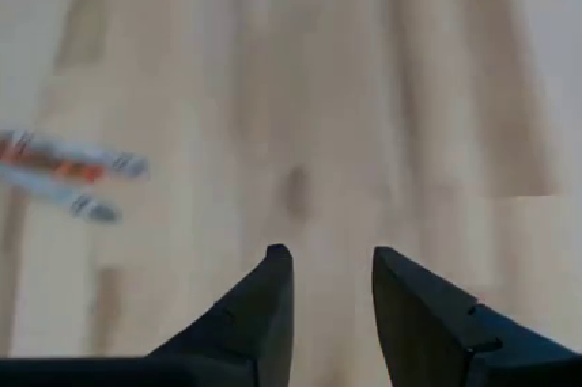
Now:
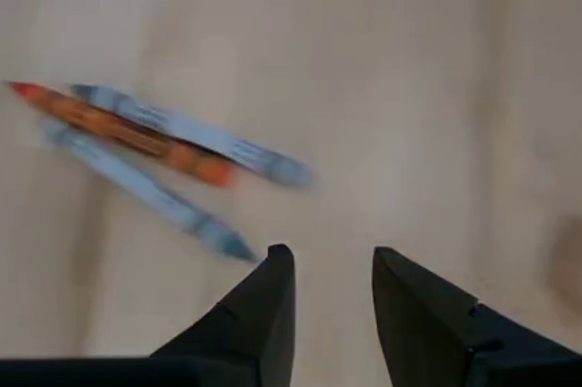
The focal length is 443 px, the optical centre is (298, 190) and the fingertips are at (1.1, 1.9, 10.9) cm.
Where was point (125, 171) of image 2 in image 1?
[32, 179]
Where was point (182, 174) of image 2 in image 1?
[69, 176]
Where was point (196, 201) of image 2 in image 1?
[78, 190]
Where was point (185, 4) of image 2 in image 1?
[65, 82]
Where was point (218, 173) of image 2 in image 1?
[92, 172]
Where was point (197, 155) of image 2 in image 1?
[79, 164]
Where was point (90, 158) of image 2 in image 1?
[9, 175]
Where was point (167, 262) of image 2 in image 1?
[64, 231]
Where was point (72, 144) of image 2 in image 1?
out of view
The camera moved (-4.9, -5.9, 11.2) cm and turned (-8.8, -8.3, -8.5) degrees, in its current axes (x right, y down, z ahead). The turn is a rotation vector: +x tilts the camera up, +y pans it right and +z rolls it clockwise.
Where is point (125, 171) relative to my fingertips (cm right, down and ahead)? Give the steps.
Same point in image 1: (32, 179)
Lens distortion: small
Without the rotation = (32, 179) rotated by (8.8, 8.3, 8.5) degrees = (117, 81)
Parallax in y = 81 − 171 = -90 px
Pixels from centre = 81 − 190 = -109 px
Depth = (focal length × move down − pixels from centre × move ahead) ÷ parallax = (443 × (-5.9) − (-109) × 11.2) ÷ (-90) = (-2613.7 − (-1220.8)) ÷ (-90) = -1392.9 ÷ (-90) = 15.5 cm
Right of the camera = (x − centre x) × depth ÷ focal length = (125 − 298) × 15.5 ÷ 443 = -6.1 cm
Down from the camera = (y − centre y) × depth ÷ focal length = (171 − 190) × 15.5 ÷ 443 = -0.7 cm
Offset = (right, down, depth) − fingertips = (-6.1, -0.7, 15.5) − (1.1, 1.9, 10.9) = (-7.2, -2.6, 4.6) cm
If I closed now, would that point be between the fingertips? no
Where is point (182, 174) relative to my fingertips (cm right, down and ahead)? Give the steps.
Same point in image 1: (69, 176)
Lens distortion: small
Without the rotation = (69, 176) rotated by (8.8, 8.3, 8.5) degrees = (150, 82)
Parallax in y = 82 − 174 = -92 px
Pixels from centre = 82 − 190 = -108 px
Depth = (focal length × move down − pixels from centre × move ahead) ÷ parallax = (443 × (-5.9) − (-108) × 11.2) ÷ (-92) = (-2613.7 − (-1209.6)) ÷ (-92) = -1404.1 ÷ (-92) = 15.3 cm
Right of the camera = (x − centre x) × depth ÷ focal length = (182 − 298) × 15.3 ÷ 443 = -4.0 cm
Down from the camera = (y − centre y) × depth ÷ focal length = (174 − 190) × 15.3 ÷ 443 = -0.6 cm
Offset = (right, down, depth) − fingertips = (-4.0, -0.6, 15.3) − (1.1, 1.9, 10.9) = (-5.1, -2.5, 4.4) cm
If I closed now, would that point be between the fingertips? no
